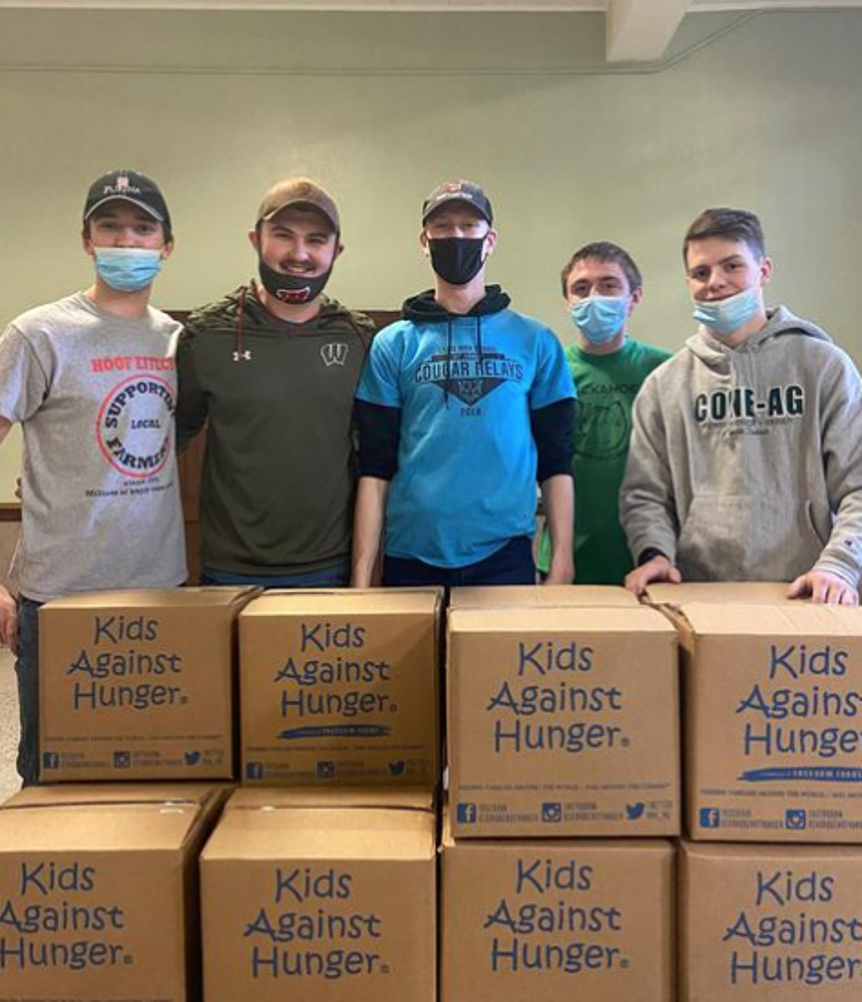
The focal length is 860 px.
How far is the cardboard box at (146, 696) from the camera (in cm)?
130.8
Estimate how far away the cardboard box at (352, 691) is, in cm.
130.2
